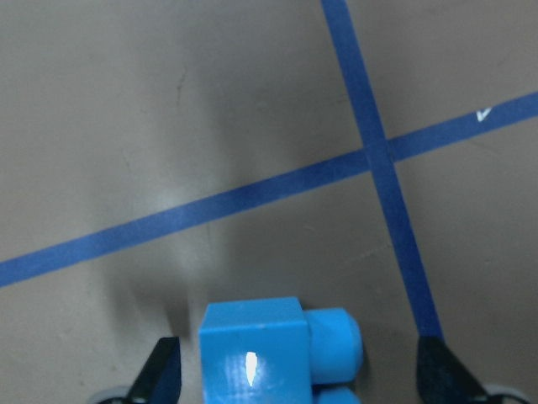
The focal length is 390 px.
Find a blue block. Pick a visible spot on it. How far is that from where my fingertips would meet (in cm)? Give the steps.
Where the fingertips would meet: at (301, 343), depth ≈ 16.0 cm
Blue block: at (266, 349), depth ≈ 13.4 cm
Forward = object depth - fingertip depth = 13.4 - 16.0 = -2.6 cm
Right of the fingertips ≈ -1.4 cm
Down from the fingertips ≈ -0.7 cm
Total distance = √(forward² + right² + down²) = √((-2.6)² + (-1.4)² + (-0.7)²) = 3.0 cm
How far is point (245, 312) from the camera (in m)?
0.15
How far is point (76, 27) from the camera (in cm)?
15.6
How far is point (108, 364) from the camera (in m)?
0.16
